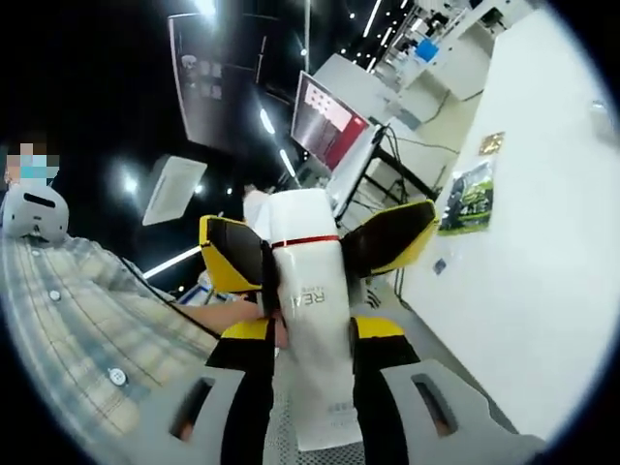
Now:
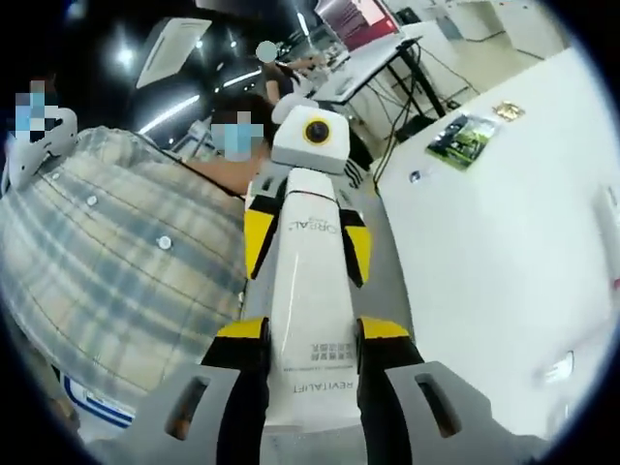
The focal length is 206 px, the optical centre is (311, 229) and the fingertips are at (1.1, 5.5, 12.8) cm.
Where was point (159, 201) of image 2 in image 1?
[125, 327]
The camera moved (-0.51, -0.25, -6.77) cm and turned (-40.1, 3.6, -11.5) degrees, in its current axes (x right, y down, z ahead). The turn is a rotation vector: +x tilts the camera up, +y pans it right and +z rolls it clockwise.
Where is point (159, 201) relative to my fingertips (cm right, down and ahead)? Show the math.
In image 1: (125, 327)
Lens distortion: too large to triangulate
Estimated depth ≈ 18.5 cm
Right of the camera ≈ -17.3 cm
Down from the camera ≈ -3.2 cm
Offset = (right, down, depth) - fingertips = (-17.3, -3.2, 18.5) - (1.1, 5.5, 12.8) = (-18.4, -8.7, 5.7) cm
Is that point where the fingertips would close? no
